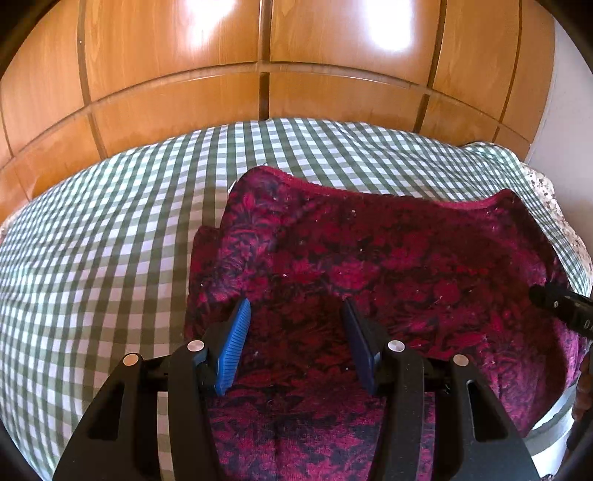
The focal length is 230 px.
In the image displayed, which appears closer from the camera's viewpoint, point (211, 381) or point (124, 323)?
point (211, 381)

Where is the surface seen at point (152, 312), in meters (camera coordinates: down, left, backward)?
(0.051, 0.114, -0.150)

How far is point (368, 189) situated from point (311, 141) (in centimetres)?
15.4

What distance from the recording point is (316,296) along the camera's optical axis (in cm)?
13.6

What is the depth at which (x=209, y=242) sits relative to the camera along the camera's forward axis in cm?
16.6

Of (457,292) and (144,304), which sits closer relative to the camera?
(457,292)

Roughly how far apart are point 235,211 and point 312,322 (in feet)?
0.30

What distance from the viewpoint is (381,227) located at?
0.17m

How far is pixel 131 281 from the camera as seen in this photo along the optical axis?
0.544 feet

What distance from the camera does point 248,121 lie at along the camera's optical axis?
0.40m

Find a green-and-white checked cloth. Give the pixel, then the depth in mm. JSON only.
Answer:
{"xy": [111, 241], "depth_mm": 195}

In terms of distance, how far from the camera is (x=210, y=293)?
125 millimetres

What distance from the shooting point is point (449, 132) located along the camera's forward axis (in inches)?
20.01

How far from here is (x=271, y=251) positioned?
0.512 feet

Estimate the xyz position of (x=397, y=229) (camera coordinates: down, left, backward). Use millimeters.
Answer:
(-14, -78, -163)

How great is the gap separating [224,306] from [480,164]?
0.67 meters

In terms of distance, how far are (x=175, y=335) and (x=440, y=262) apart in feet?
0.66

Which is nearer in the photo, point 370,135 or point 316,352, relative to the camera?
point 316,352
